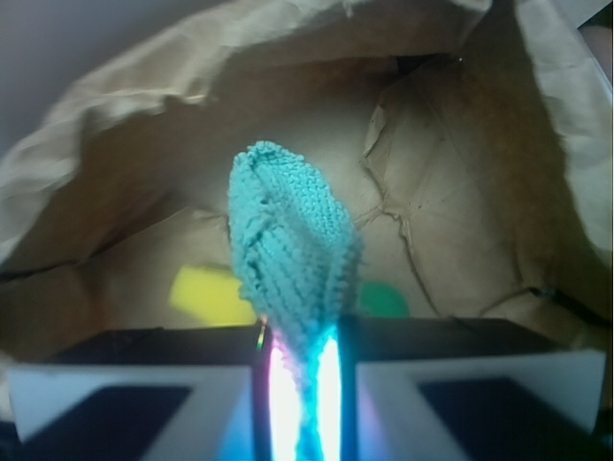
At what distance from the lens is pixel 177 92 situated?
0.340 feet

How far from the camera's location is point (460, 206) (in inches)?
7.67

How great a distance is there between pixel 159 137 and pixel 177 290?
0.301ft

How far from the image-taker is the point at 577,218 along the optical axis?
0.09m

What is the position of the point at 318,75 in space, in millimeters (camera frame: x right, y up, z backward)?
(16, 94, -185)

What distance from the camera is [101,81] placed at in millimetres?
102

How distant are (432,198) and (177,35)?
0.17 meters

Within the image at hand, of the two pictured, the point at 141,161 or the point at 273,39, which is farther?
the point at 141,161

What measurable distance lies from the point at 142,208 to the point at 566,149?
21.5cm

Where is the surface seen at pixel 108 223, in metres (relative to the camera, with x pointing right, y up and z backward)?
(-0.116, 0.007, -0.197)

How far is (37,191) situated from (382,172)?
0.17 meters

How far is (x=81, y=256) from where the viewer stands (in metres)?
0.20

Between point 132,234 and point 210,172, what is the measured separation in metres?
0.07

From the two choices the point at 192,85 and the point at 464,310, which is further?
the point at 464,310

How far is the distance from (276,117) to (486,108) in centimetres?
12.2

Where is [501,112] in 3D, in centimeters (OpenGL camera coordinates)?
(11.6, 6.7, -16.7)

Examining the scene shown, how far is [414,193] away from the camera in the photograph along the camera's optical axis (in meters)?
0.20

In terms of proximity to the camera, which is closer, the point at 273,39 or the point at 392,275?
the point at 273,39

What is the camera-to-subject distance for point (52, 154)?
0.327 feet

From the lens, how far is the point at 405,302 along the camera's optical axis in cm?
19.7

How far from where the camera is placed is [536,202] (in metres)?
0.17
